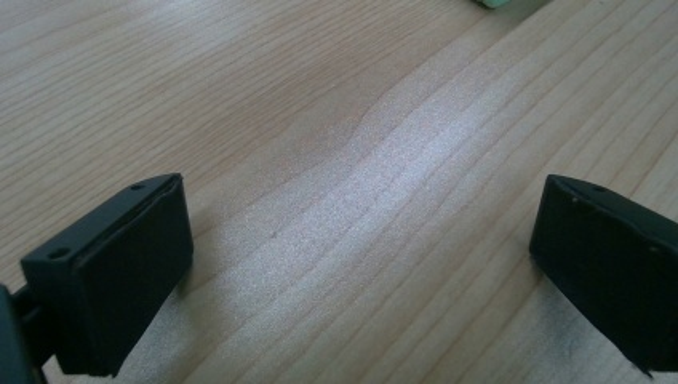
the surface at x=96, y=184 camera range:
0.102 m.
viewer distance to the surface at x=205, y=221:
0.098 m.
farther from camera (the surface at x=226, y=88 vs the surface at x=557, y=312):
The surface at x=226, y=88.
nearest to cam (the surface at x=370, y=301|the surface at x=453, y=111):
The surface at x=370, y=301.
